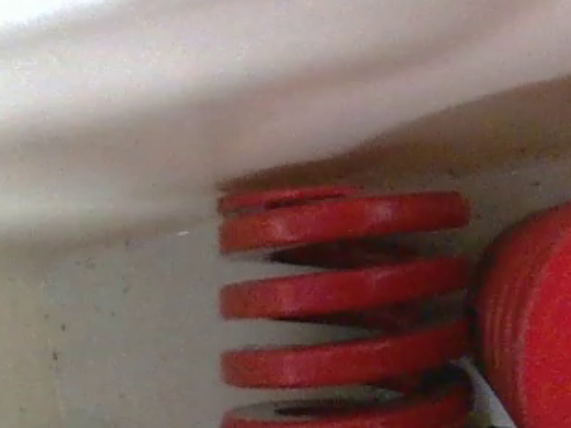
The surface at column 132, row 252 appears at a camera distance of 4.1 in.
The distance of the large spring at pixel column 343, row 415 from the surface at column 8, row 406 is about 1.9 in.
The estimated depth of the large spring at pixel column 343, row 415 from the camera is 2.9 in.
As far as I can tell, the surface at column 380, row 2 is 1.7 in from the camera.
In camera coordinates, the surface at column 8, row 406 has a depth of 3.7 in.
The estimated distance from the surface at column 327, row 199 to the surface at column 405, row 380 is 0.9 in.
In camera coordinates, the surface at column 210, row 151 has a depth of 2.6 in.
The depth at the surface at column 327, row 199 is 3.0 in.
